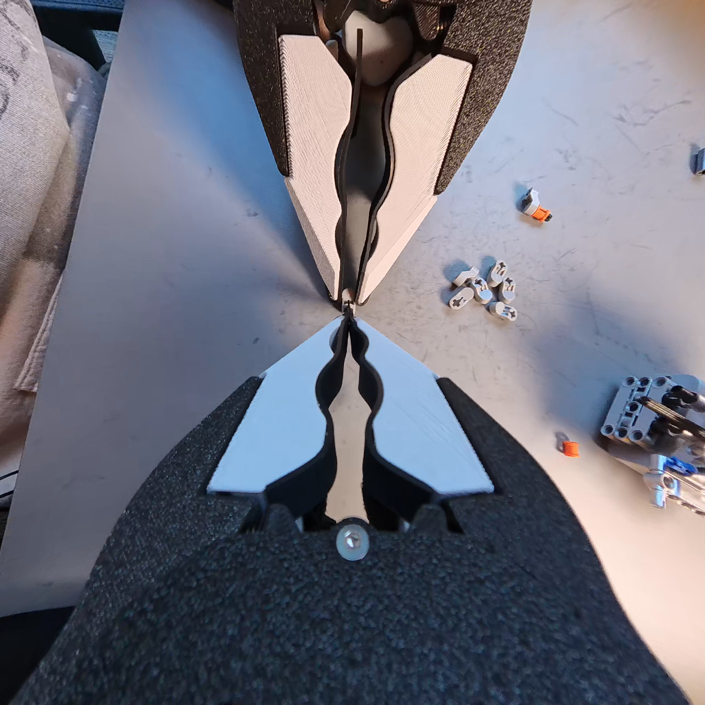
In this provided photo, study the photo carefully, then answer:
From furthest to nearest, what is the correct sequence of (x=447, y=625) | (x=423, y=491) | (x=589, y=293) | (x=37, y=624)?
(x=589, y=293) > (x=37, y=624) > (x=423, y=491) > (x=447, y=625)

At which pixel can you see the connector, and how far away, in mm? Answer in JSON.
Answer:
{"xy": [347, 295], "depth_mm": 167}

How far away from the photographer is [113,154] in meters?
0.163

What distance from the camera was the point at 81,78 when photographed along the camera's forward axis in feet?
0.608

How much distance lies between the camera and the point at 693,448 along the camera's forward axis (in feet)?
0.457

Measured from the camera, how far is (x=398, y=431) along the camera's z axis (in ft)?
0.256

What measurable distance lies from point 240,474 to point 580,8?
1.126 ft

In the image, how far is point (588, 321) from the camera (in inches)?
7.27

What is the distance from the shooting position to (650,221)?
0.636 feet

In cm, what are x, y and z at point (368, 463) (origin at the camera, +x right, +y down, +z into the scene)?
(0.4, 2.8, 7.6)

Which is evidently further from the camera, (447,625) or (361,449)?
(361,449)

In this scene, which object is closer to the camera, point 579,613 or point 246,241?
point 579,613

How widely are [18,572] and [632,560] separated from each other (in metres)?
0.332

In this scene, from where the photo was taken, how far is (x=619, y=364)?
0.606 feet

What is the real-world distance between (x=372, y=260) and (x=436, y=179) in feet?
0.138

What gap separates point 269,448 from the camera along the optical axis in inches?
2.89

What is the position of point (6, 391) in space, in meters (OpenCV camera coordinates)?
(-0.187, 0.021, 0.160)

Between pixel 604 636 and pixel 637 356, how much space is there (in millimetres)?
204
